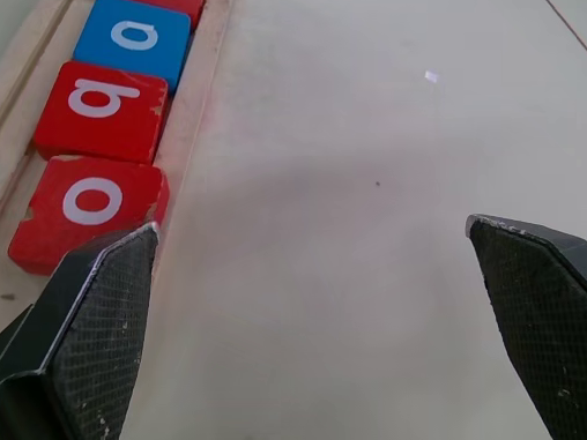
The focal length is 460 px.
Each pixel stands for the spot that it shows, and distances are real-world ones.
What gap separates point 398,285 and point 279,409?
47 mm

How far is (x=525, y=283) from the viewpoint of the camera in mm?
82

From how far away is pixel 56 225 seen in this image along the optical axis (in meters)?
0.104

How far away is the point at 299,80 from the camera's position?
0.543ft

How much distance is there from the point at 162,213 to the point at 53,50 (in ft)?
0.219

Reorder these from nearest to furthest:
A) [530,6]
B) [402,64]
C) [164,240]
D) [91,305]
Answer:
1. [91,305]
2. [164,240]
3. [402,64]
4. [530,6]

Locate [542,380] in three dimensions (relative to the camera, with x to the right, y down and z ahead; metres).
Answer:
(0.041, 0.027, 0.077)

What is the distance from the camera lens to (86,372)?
6.2 centimetres

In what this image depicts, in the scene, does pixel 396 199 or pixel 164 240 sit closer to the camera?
pixel 164 240

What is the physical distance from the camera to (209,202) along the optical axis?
130 mm

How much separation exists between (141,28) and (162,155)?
0.047 m

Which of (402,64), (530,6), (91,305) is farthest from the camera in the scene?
(530,6)

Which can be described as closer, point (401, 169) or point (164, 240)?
point (164, 240)

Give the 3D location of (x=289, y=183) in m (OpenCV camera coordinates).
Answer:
(-0.001, -0.012, 0.142)

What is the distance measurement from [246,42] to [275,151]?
0.051 metres

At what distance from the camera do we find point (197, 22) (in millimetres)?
156

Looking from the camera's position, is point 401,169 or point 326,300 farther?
point 401,169

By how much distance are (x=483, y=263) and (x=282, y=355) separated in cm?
5.3

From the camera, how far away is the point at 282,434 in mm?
107

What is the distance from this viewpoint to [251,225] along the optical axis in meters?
0.130

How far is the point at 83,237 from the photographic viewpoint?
10.4 centimetres

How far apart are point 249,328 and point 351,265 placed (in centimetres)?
3.6

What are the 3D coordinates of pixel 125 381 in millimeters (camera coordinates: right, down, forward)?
(-29, 28, 77)
